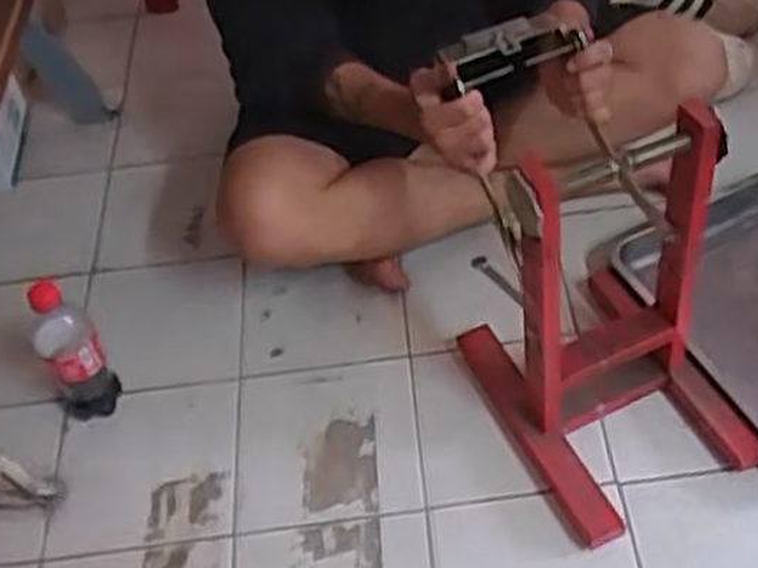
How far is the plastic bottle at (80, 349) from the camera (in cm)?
114.5
